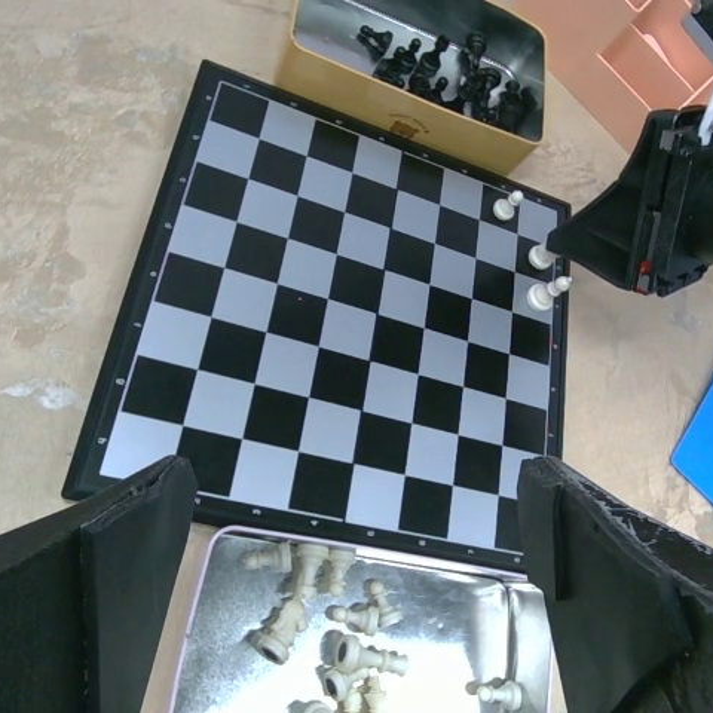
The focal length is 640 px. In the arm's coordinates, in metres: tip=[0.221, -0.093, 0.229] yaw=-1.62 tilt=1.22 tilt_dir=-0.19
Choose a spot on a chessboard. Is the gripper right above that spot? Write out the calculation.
Chessboard: pixel (337, 357)
Going straight down, the gripper lands at: (228, 543)
Error right in the image ≈ 0.052 m
Error up in the image ≈ 0.108 m
Image right, in the arm's axes = (cos(yaw), sin(yaw)) = (cos(-1.62), sin(-1.62)) = (-0.049, -0.999)
Image up, in the arm's axes = (-sin(yaw), cos(yaw)) = (0.999, -0.049)
Move = error right × image right + error up × image up = 0.052 × (-0.049, -0.999) + 0.108 × (0.999, -0.049) = (0.105, -0.057) m
Target = tip + move = (0.221, -0.093) + (0.105, -0.057) = (0.326, -0.150) m
Distance to move = √(0.105² + (-0.057)²) = 0.119 m
Lined up (within 0.02 m)? 0.119 ≥ 0.02, so no
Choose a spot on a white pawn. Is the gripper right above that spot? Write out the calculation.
White pawn: pixel (542, 290)
Going straight down, the gripper lands at: (228, 543)
Error right in the image ≈ 0.194 m
Error up in the image ≈ 0.175 m
Image right, in the arm's axes = (cos(yaw), sin(yaw)) = (cos(-1.62), sin(-1.62)) = (-0.049, -0.999)
Image up, in the arm's axes = (-sin(yaw), cos(yaw)) = (0.999, -0.049)
Move = error right × image right + error up × image up = 0.194 × (-0.049, -0.999) + 0.175 × (0.999, -0.049) = (0.165, -0.202) m
Target = tip + move = (0.221, -0.093) + (0.165, -0.202) = (0.386, -0.295) m
Distance to move = √(0.165² + (-0.202)²) = 0.261 m
Lined up (within 0.02 m)? 0.261 ≥ 0.02, so no
